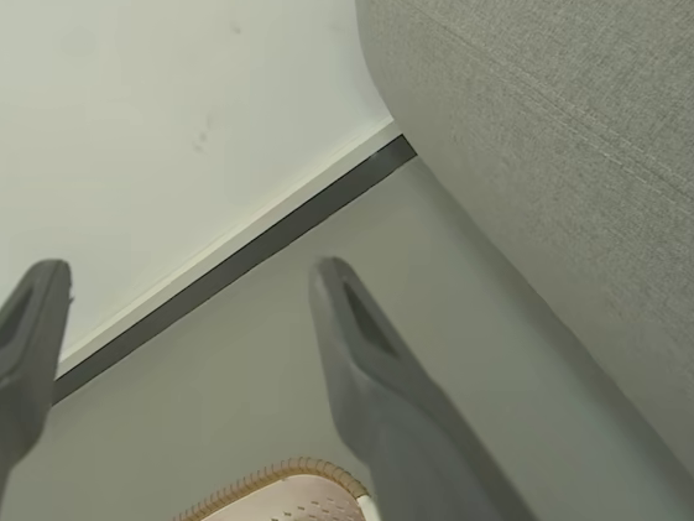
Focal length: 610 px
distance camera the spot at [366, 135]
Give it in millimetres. 716 mm.
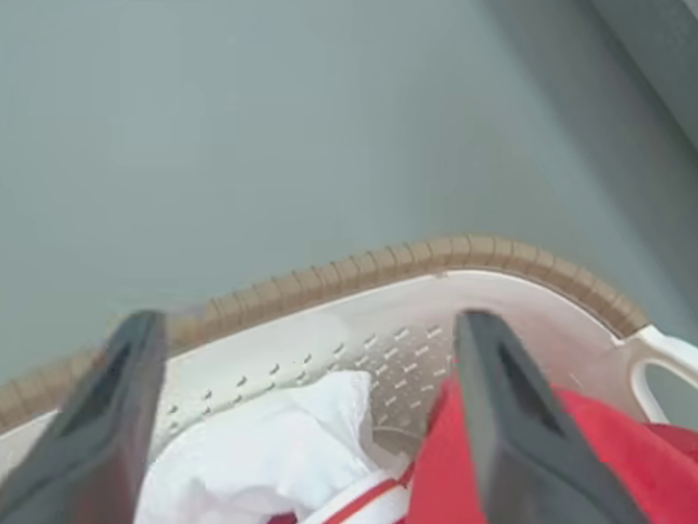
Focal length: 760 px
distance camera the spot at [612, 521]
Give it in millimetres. 78 mm.
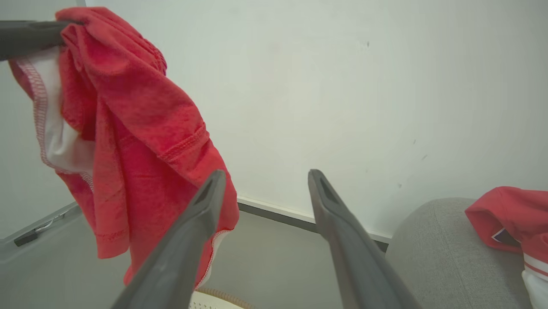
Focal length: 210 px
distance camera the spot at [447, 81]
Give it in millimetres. 413 mm.
